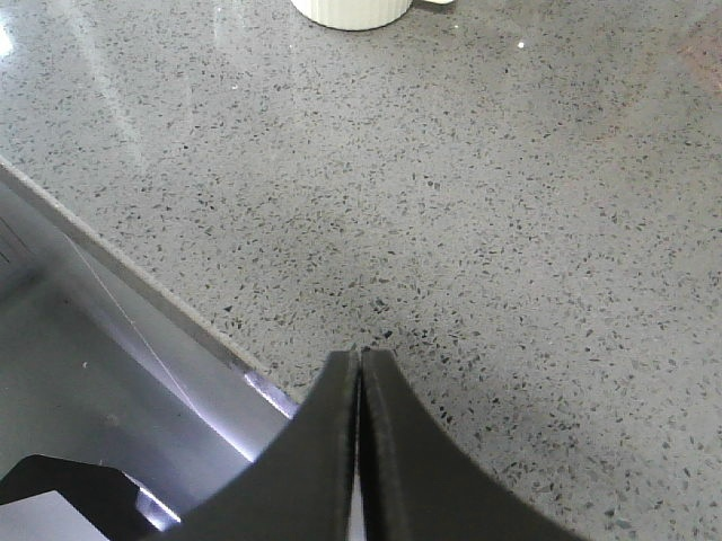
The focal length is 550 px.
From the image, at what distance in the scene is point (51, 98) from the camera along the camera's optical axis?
0.28 metres

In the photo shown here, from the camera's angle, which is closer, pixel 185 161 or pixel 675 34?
pixel 185 161

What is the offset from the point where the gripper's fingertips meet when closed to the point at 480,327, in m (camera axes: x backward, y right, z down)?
(-0.108, 0.047, -0.004)

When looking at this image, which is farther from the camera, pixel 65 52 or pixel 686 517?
pixel 65 52

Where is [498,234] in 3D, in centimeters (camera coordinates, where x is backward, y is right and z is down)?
(-24.9, 6.3, -1.0)

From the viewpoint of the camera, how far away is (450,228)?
0.25m

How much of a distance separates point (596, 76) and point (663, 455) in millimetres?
201

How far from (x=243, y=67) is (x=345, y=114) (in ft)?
0.21

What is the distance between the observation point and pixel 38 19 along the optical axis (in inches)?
12.29

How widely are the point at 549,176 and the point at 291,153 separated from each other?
0.410 feet

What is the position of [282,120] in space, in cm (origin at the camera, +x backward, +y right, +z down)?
(-28.1, -3.8, -6.9)

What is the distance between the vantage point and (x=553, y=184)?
0.27 metres

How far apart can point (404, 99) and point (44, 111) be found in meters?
0.18

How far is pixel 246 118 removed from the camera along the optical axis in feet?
0.92

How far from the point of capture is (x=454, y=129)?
282 millimetres

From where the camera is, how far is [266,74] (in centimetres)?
29.7

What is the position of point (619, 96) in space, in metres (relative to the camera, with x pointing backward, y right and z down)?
(-0.299, 0.140, -0.086)

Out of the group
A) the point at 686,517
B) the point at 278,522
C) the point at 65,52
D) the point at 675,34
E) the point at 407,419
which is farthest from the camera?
the point at 675,34

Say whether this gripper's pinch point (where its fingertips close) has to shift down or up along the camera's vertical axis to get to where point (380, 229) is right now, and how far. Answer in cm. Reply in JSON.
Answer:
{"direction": "up", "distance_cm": 4.4}

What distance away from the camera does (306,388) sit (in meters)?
0.21

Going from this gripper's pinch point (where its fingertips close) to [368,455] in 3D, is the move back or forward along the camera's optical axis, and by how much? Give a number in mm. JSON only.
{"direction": "back", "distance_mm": 35}

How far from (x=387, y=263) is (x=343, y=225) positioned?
0.03m

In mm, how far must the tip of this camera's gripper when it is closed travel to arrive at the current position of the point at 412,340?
106

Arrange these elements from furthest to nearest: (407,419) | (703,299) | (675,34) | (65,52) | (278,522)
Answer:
(675,34) → (65,52) → (703,299) → (407,419) → (278,522)

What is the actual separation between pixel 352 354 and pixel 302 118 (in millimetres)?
195

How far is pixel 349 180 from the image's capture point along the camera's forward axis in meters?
0.26

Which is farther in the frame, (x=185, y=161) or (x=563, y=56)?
(x=563, y=56)
